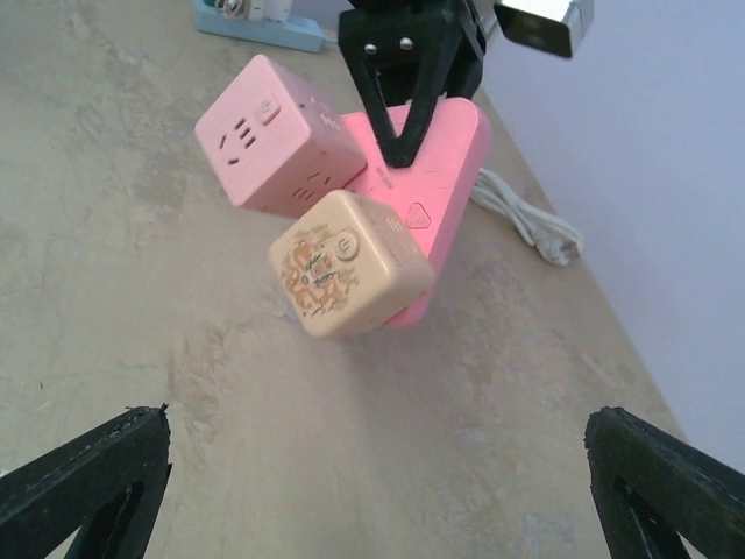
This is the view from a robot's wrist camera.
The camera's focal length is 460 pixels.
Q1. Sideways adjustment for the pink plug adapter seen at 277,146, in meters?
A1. Left: 0.049 meters

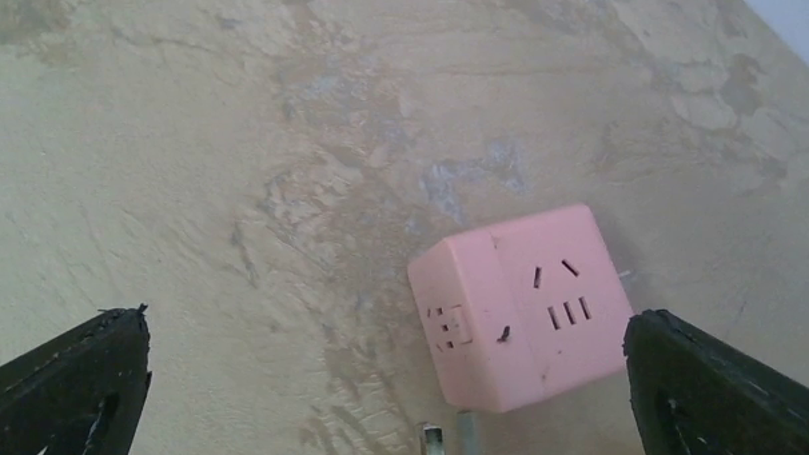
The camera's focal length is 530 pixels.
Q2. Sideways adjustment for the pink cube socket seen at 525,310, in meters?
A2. Right: 0.046 meters

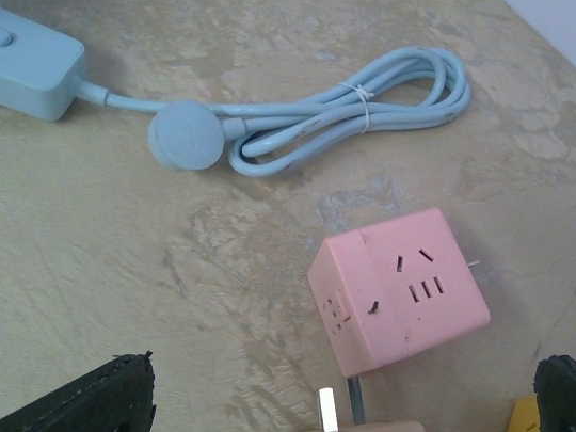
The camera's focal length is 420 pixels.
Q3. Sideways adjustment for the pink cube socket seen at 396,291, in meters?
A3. Right: 0.022 meters

